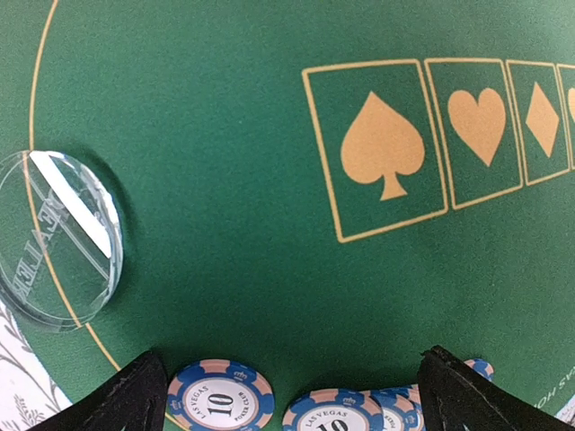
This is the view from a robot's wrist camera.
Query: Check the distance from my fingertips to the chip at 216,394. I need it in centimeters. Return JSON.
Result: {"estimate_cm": 2.9}
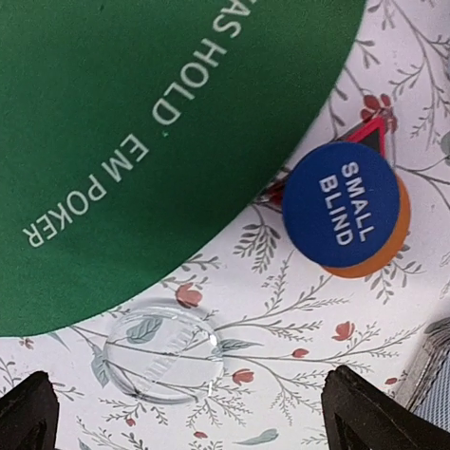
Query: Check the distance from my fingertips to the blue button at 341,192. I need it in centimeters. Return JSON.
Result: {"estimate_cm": 8.5}
